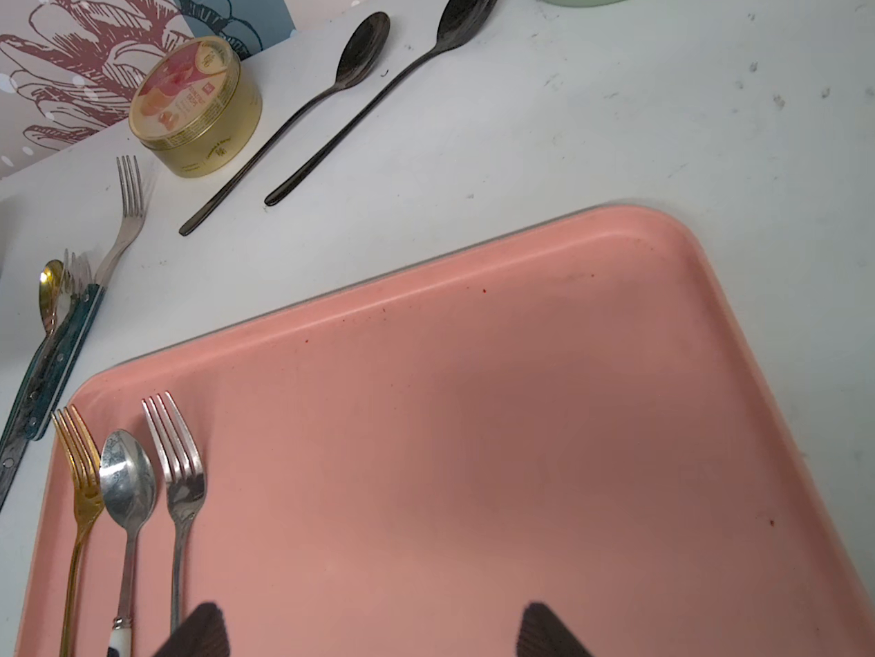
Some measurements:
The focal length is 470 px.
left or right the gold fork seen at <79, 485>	left
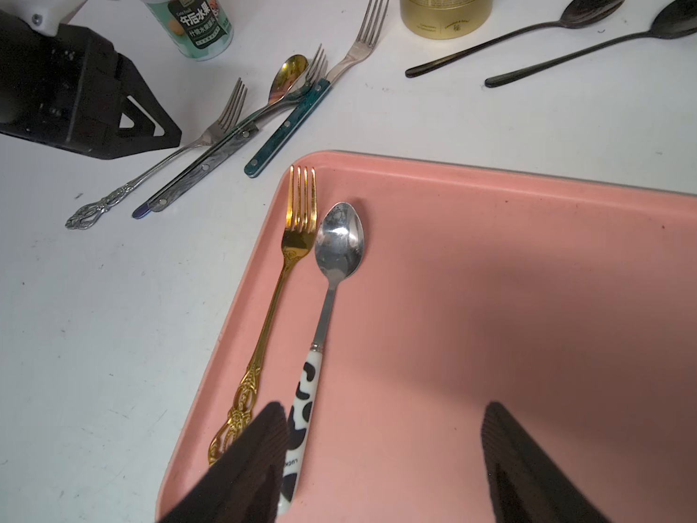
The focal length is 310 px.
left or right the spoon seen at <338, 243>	left
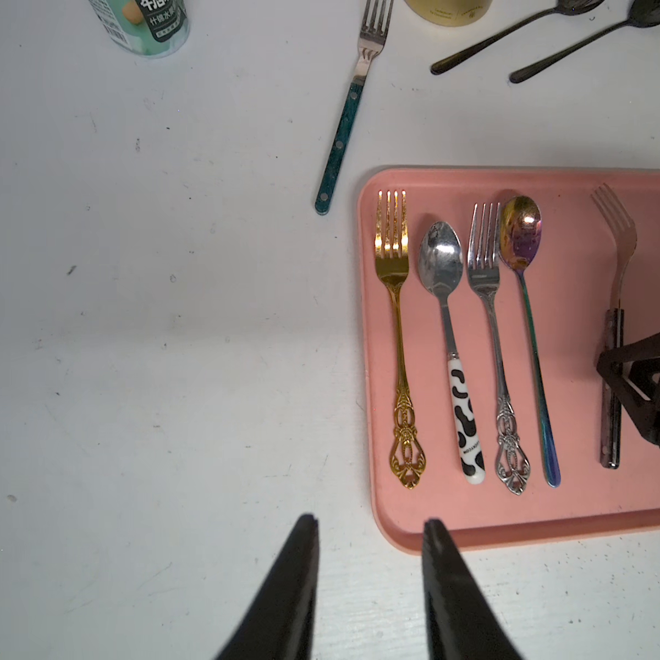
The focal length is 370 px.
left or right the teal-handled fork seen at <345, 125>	left
